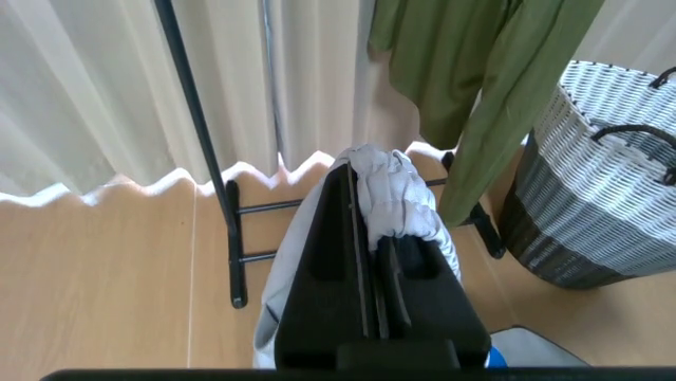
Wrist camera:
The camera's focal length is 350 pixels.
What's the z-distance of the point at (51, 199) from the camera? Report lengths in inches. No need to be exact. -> around 43 inches
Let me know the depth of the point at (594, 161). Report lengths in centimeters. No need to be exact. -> around 70 centimeters
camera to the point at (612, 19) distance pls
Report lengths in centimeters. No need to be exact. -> around 93 centimeters
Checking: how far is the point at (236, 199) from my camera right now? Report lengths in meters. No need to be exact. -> around 1.10 meters
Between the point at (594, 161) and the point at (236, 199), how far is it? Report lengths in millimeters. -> around 939 millimeters
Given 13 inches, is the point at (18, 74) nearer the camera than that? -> no
